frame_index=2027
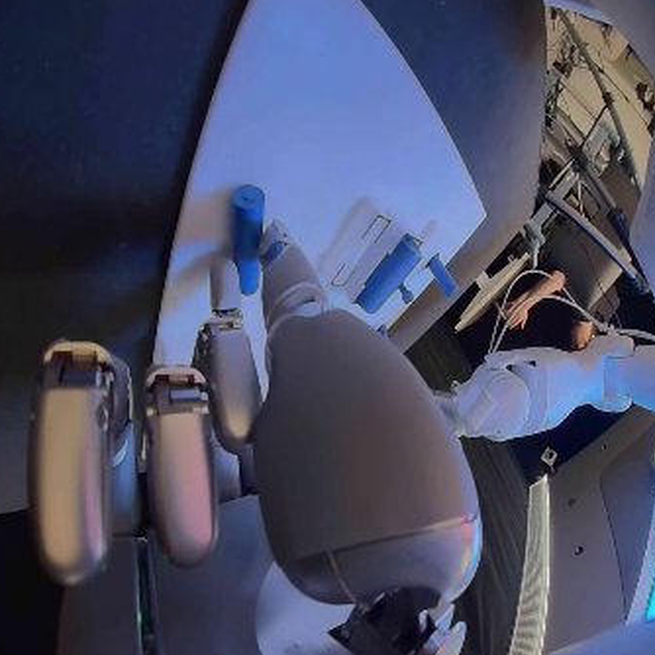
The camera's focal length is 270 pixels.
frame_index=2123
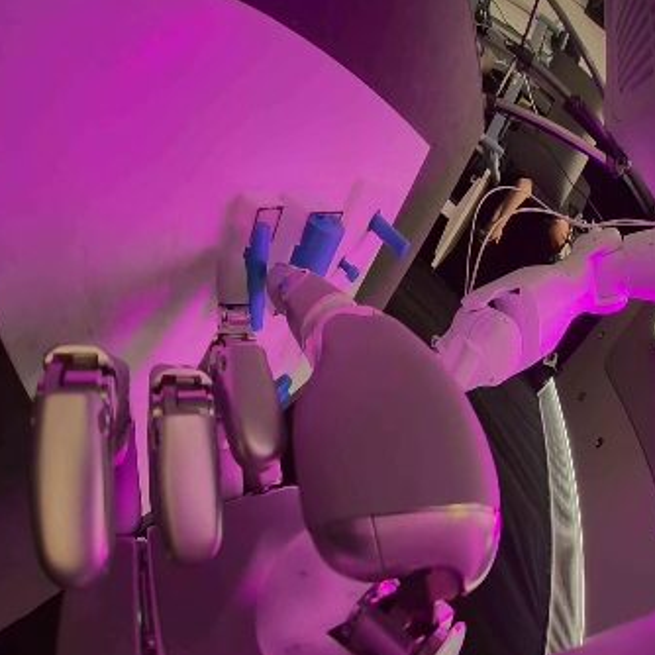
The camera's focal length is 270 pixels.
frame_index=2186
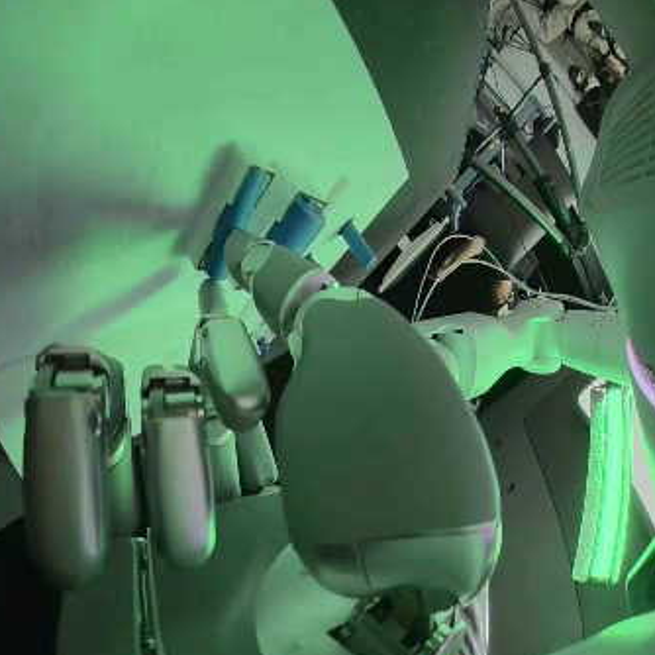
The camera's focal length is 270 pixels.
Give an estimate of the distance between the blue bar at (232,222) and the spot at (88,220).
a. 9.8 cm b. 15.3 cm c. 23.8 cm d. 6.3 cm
d
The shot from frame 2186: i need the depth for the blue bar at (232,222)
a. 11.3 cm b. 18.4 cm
a
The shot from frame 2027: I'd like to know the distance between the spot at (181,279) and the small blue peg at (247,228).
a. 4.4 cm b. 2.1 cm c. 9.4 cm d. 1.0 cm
a
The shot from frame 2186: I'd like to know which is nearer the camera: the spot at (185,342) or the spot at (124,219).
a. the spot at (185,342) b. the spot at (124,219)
b
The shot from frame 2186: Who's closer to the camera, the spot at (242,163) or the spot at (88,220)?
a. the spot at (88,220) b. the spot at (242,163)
a
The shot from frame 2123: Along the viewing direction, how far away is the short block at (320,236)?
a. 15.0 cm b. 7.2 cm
a
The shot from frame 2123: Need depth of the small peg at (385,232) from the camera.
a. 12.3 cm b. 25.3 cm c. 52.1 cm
b
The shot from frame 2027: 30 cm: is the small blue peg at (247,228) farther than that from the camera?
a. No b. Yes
a
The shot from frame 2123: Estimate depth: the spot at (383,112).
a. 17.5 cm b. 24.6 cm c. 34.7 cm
a
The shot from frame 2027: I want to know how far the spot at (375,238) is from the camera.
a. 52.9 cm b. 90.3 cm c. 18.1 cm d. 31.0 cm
c
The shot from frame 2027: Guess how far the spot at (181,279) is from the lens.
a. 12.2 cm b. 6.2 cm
a
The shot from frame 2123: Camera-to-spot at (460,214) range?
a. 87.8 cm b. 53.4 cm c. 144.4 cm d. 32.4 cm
c
